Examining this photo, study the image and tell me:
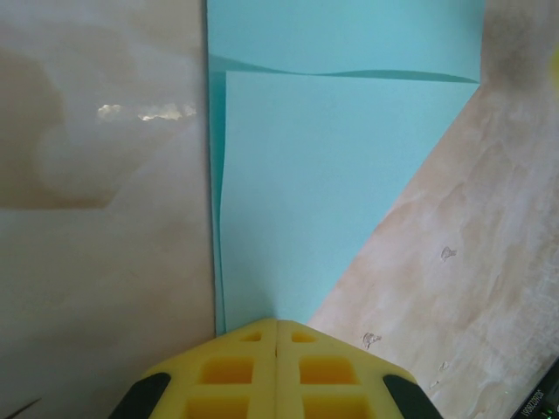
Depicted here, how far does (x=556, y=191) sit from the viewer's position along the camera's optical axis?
0.222 metres

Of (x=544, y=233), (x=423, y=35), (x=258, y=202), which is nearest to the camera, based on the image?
(x=258, y=202)

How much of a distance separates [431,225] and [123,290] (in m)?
0.113

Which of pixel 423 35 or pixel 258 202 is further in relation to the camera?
pixel 423 35

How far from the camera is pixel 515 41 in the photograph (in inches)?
5.42

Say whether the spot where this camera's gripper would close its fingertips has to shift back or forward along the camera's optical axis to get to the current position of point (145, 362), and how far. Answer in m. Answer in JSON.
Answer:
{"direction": "back", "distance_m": 0.020}

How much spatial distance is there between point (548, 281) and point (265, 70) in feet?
1.002

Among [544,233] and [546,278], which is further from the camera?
[546,278]

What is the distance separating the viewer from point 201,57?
6.5cm

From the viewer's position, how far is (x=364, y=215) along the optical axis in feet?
0.340

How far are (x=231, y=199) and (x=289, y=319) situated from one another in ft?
0.135

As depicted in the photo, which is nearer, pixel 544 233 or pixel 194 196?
pixel 194 196

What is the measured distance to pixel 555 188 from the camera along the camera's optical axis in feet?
0.715

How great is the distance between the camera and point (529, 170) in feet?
0.600

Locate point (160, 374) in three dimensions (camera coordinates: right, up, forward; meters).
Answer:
(-0.021, -0.030, 0.063)

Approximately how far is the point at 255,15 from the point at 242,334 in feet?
0.228

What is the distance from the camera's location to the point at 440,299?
15.5 cm

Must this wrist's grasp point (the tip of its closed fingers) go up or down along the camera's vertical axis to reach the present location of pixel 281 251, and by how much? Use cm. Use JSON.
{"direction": "up", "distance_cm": 2.4}

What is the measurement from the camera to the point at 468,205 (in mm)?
149

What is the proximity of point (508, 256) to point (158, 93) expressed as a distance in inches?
8.32

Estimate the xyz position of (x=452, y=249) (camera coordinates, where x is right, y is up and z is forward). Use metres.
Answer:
(0.078, -0.016, 0.149)

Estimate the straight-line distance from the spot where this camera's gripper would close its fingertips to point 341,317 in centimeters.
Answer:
2.9

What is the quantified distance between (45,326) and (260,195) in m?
0.049

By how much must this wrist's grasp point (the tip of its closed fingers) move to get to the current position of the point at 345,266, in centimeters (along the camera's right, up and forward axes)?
(2.1, 1.8, 1.1)

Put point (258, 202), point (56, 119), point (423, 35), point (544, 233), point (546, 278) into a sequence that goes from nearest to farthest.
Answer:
point (56, 119)
point (258, 202)
point (423, 35)
point (544, 233)
point (546, 278)

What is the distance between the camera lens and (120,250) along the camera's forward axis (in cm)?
6.5

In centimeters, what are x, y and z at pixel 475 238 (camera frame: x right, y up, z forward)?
(9.6, -1.2, 16.2)
